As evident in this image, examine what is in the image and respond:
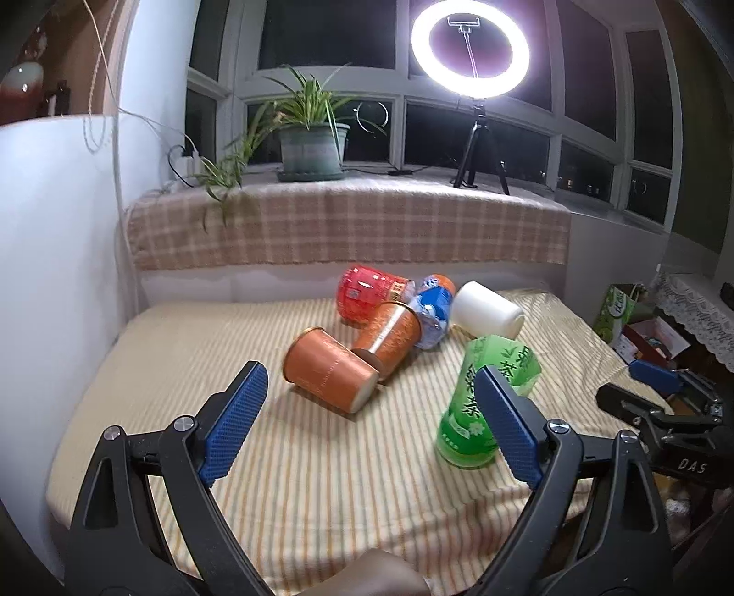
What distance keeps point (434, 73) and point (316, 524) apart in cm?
72.2

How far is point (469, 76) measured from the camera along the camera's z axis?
43.7 cm

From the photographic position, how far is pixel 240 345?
1.204 feet

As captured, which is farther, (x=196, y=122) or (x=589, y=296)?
(x=196, y=122)

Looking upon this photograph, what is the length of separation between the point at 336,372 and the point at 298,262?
0.264 metres

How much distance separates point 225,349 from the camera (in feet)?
1.172

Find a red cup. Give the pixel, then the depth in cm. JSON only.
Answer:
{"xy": [363, 292], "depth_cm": 38.5}

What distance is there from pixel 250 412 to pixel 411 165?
48.51 inches

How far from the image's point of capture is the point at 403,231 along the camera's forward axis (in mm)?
475

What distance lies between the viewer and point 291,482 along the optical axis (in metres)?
0.200

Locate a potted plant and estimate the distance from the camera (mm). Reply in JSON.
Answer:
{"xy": [312, 147], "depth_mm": 480}

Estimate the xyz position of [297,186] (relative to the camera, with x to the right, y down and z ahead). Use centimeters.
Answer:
(-11.5, -17.1, 43.3)

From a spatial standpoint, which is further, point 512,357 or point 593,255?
point 593,255

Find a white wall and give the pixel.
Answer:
[55, 275]

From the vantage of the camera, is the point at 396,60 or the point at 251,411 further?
the point at 396,60

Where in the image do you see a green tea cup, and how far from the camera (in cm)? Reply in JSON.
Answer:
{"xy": [458, 421], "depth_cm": 20.3}

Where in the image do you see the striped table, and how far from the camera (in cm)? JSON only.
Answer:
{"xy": [182, 349], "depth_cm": 34.5}

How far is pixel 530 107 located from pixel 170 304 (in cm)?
163.8

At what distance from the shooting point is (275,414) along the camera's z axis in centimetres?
26.9

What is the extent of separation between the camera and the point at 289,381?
0.947ft

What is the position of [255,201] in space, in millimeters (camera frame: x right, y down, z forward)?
(-183, -147, 422)

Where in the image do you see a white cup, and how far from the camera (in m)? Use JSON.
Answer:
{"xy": [486, 310], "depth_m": 0.365}

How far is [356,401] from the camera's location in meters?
0.259
